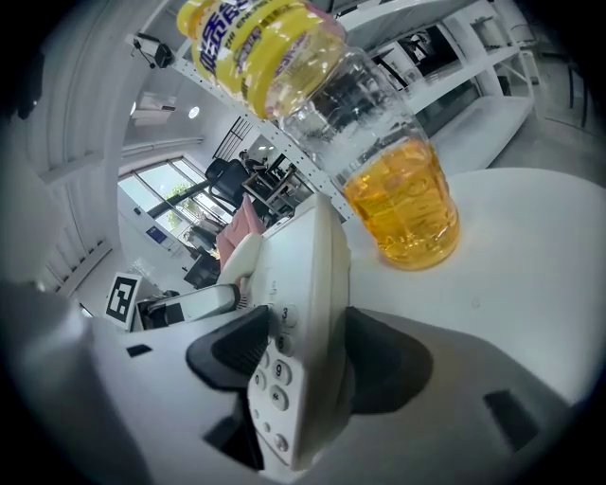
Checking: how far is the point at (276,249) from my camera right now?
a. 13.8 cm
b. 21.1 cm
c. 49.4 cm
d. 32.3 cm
a
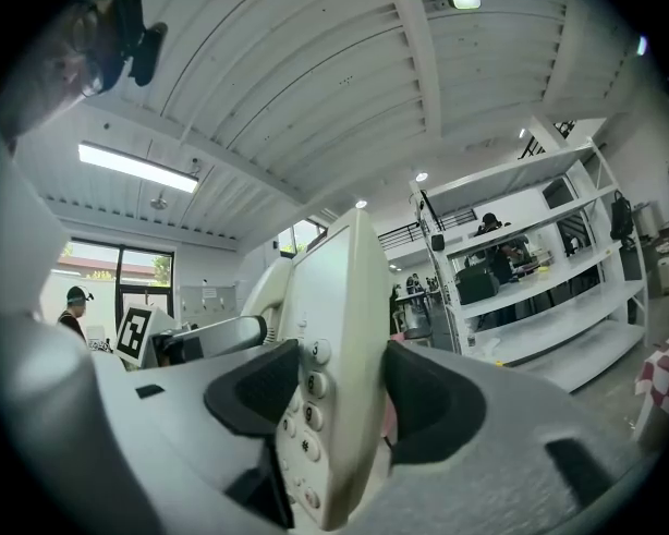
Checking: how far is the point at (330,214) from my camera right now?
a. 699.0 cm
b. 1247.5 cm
a
